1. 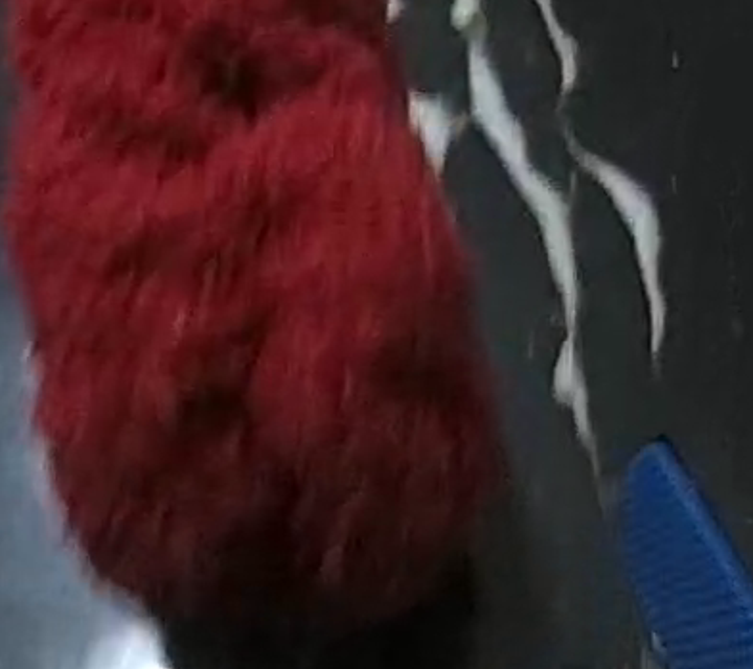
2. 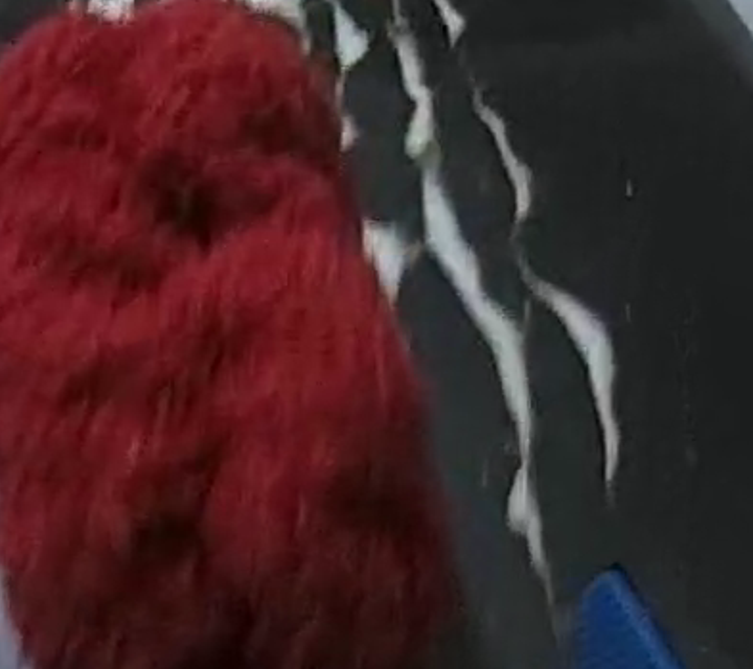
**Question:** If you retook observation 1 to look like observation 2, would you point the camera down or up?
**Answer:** Up

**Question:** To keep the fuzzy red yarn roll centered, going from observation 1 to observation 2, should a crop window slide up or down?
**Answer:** Down

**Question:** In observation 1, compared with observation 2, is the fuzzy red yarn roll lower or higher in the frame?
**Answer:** Higher

